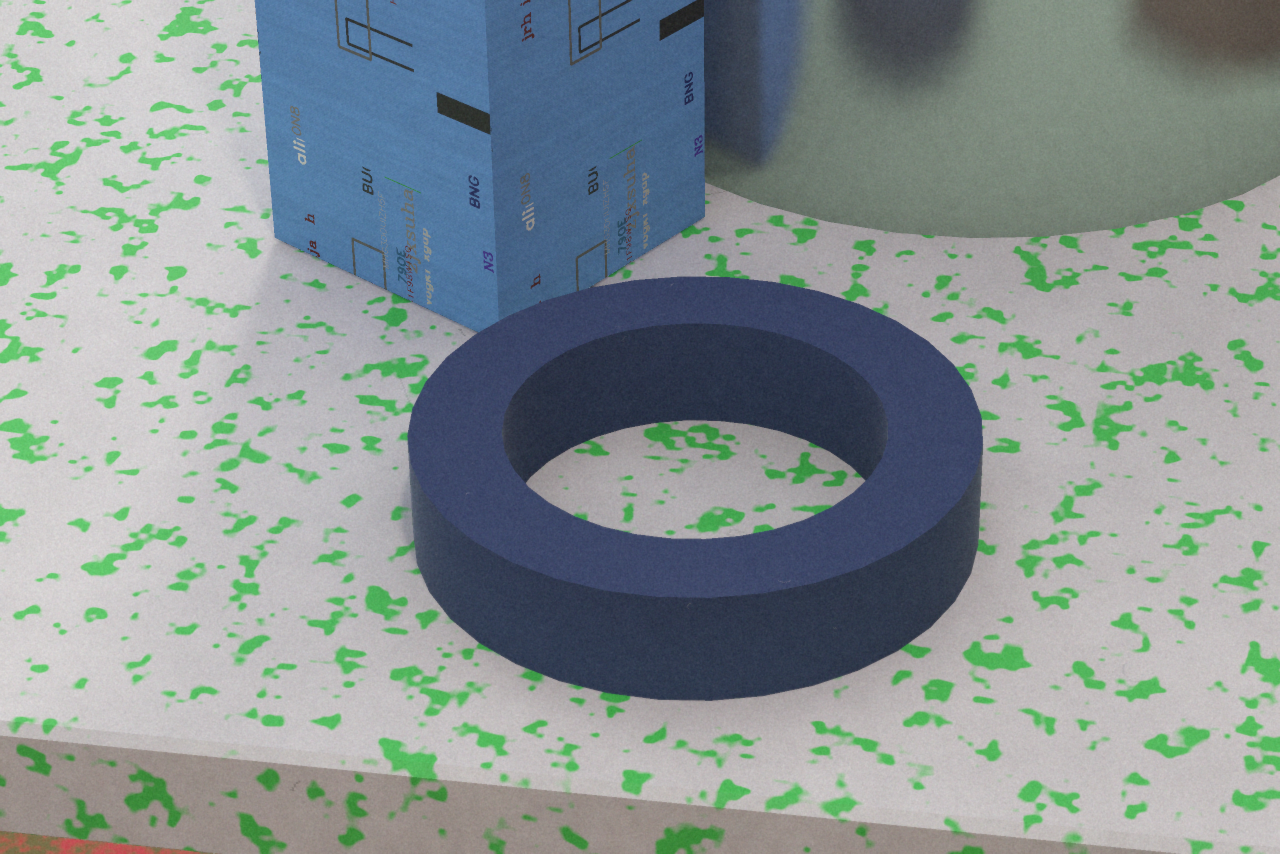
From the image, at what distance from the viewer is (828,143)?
31.11 inches

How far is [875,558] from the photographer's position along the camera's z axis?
25.69 inches

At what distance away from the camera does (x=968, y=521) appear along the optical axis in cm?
67.8

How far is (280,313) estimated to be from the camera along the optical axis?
30.42 inches

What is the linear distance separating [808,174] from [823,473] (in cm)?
10.4

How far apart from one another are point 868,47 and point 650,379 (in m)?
0.099

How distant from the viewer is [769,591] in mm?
645

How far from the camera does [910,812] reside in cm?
62.9

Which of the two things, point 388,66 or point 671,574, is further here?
point 388,66

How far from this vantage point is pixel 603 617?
64.9 cm

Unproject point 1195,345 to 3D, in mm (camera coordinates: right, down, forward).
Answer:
(120, -18, 756)

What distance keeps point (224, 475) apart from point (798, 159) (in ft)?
0.524

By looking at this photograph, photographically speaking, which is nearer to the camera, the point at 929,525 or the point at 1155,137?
the point at 929,525

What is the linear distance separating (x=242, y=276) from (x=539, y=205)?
7.6 centimetres

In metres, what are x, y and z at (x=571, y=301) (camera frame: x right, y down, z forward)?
(-0.014, -0.026, 0.729)

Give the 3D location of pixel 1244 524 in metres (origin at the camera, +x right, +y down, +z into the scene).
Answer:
(0.121, 0.019, 0.701)

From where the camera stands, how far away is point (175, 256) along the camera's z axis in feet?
2.604

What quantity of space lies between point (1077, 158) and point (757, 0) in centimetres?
8.0

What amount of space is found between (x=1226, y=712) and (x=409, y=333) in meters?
0.209

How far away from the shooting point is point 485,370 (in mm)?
708
